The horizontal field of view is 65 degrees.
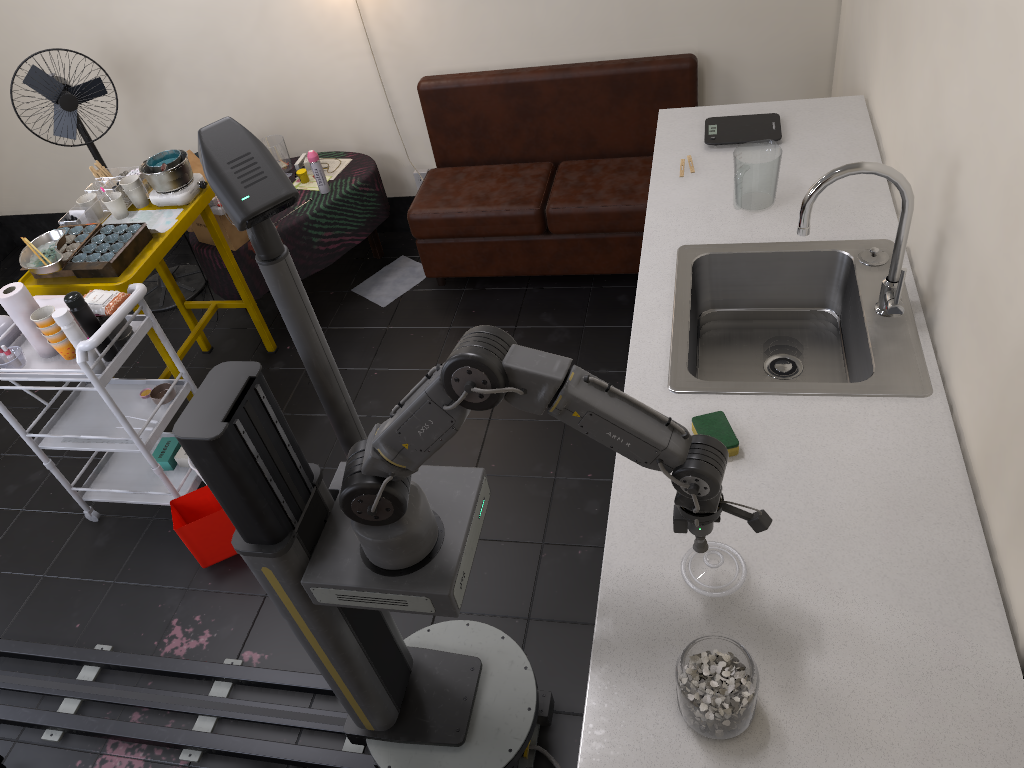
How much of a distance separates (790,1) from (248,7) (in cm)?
221.4

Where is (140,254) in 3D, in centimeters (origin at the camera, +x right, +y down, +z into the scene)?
(-125.3, -43.7, 269.5)

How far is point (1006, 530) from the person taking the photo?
124.0 cm

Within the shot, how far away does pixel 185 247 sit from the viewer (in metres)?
4.325

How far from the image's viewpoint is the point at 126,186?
2.877 meters

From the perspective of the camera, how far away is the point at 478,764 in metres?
1.833

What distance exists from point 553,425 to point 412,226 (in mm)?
1118

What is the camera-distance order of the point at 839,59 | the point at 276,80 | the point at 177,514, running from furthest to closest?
1. the point at 276,80
2. the point at 839,59
3. the point at 177,514

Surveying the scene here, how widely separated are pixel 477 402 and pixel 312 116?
2.992 meters

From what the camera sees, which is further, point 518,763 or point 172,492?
point 172,492

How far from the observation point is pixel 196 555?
8.688ft

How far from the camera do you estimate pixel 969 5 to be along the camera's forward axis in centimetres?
145.8

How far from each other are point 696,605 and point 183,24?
3422 millimetres

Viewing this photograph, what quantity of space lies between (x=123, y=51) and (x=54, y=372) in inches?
76.53

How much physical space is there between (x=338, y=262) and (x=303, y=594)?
8.832 feet

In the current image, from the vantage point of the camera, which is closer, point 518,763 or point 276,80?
point 518,763

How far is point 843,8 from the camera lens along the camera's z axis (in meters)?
2.929

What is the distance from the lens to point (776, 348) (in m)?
1.958

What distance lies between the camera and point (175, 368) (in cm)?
285.8

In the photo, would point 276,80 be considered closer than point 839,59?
No

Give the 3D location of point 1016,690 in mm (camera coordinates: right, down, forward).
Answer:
(716, 435, 1134)

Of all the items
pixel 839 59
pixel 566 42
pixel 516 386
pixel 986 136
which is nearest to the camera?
pixel 516 386

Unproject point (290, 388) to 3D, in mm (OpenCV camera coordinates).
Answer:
(-919, 19, 3315)
